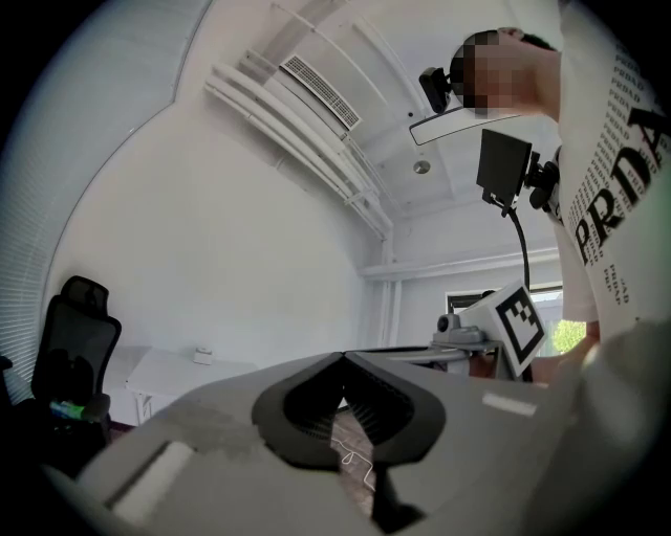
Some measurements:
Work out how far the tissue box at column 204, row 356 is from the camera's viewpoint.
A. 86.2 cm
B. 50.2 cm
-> A. 86.2 cm
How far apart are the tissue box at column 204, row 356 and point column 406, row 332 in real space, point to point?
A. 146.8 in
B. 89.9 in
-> B. 89.9 in
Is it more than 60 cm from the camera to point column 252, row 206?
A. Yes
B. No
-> A. Yes
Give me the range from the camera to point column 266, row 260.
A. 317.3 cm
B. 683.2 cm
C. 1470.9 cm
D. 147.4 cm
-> D. 147.4 cm
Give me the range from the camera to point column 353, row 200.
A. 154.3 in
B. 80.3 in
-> B. 80.3 in
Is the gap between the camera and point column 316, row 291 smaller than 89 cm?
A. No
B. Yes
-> A. No
